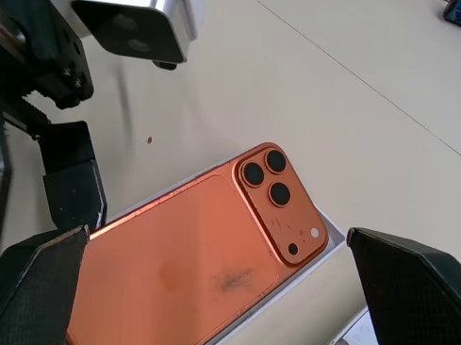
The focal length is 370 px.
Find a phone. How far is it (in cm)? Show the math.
Pixel: (173, 271)
Edges: (139, 207), (230, 322)
Size in pixels = sqrt((230 - 139)**2 + (322 - 207)**2) = 147 px
Actual size ~ 8.1 cm
Depth = focal length * actual size / size in pixels = 370 * 8.1 / 147 = 20.4 cm
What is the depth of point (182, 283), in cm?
20.2
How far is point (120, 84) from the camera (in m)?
0.309
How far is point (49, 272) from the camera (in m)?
0.076
